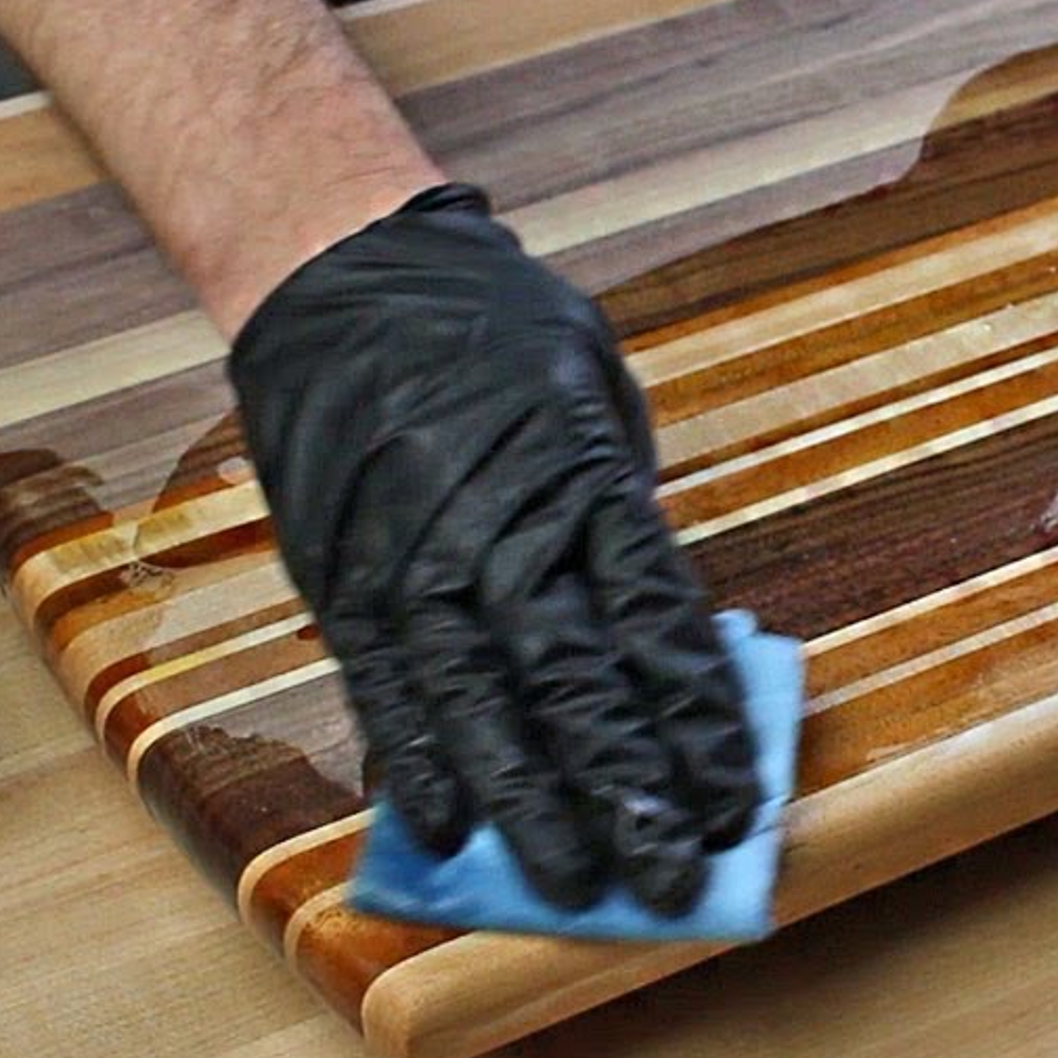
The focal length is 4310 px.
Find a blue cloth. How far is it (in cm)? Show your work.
Location: (619, 914)
Endpoints: (371, 914), (795, 767)
Span in the image = √((795 - 371)² + (914 - 767)²) = 449 px
True span ≈ 10.5 cm
Distance from the camera = focal length · true span / span in the image = 4310 · 10.5 / 449 = 100.8 cm
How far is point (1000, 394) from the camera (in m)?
1.157
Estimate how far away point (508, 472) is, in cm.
101.9
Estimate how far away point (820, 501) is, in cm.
112.2
